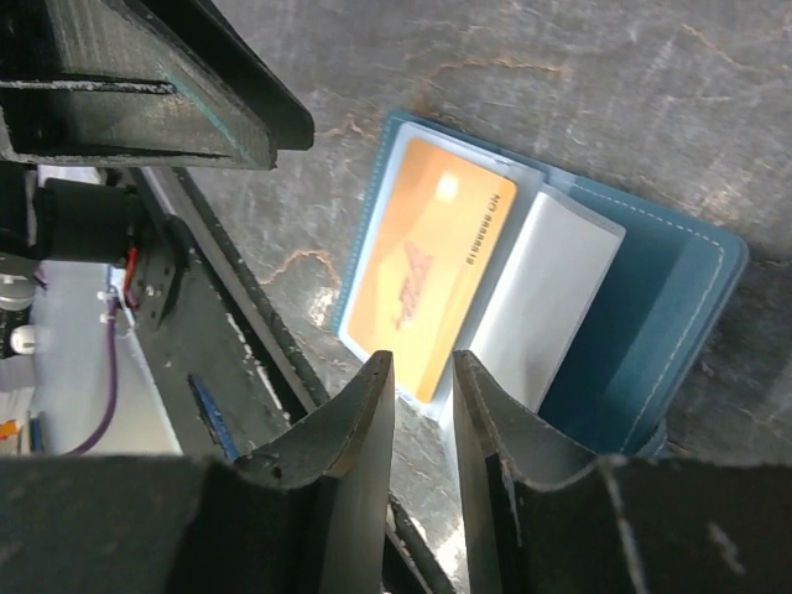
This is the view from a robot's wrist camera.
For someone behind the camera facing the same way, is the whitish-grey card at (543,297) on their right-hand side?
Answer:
yes
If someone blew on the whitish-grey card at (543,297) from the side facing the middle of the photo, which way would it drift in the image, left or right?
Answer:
right
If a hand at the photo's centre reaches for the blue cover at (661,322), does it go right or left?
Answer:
right
